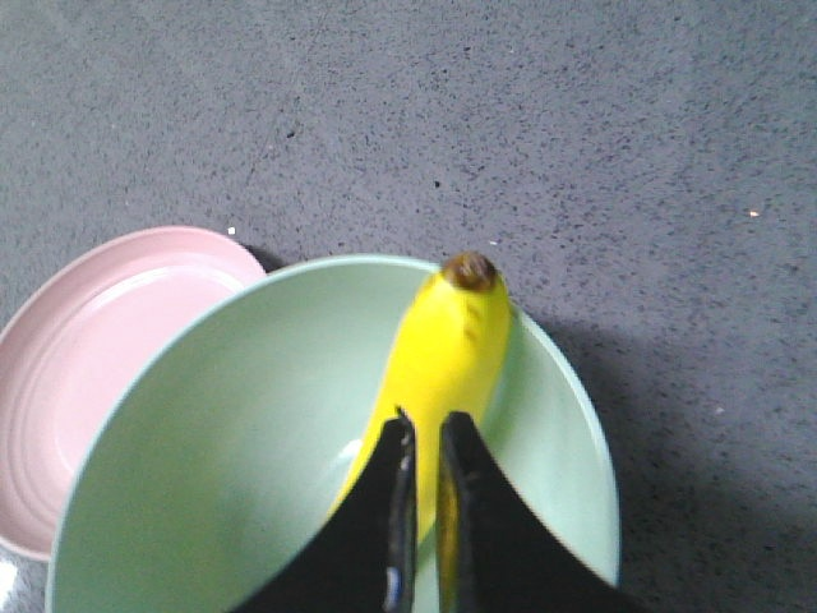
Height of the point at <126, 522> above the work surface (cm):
7.3
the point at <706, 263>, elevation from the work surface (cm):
0.0
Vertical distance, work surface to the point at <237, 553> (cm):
2.7
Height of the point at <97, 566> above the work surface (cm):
8.1
